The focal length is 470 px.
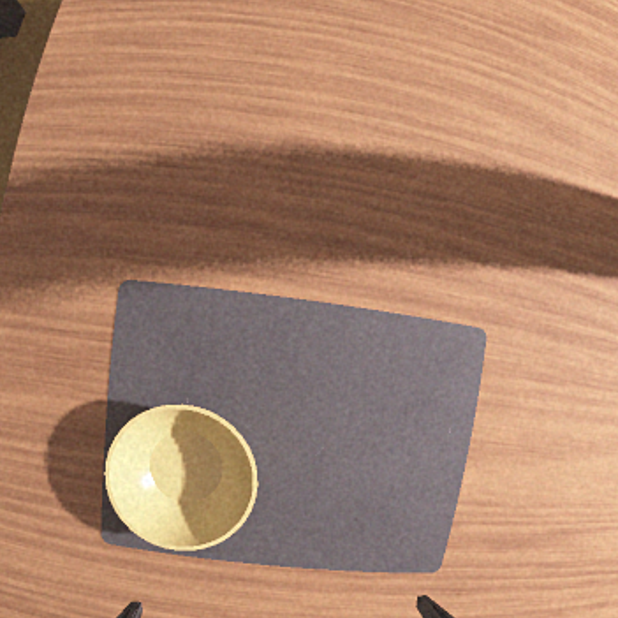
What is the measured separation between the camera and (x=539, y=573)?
1.181ft

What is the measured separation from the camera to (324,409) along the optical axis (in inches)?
13.34

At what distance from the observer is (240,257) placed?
1.105ft

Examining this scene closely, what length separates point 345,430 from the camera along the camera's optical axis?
340 mm

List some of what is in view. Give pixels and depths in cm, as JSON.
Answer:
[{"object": "bowl", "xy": [180, 478], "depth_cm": 31.9}]

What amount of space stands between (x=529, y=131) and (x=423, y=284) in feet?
0.592

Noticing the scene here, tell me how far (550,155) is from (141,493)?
438mm

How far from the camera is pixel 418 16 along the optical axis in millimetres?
367

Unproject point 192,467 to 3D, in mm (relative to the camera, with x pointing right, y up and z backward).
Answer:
(-83, -114, -320)

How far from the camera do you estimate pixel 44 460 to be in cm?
31.0

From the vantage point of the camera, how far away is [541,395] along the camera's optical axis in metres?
0.364

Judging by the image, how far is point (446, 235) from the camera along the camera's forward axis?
358 millimetres

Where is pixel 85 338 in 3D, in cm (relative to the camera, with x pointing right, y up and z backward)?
(-16.3, -1.9, -31.9)
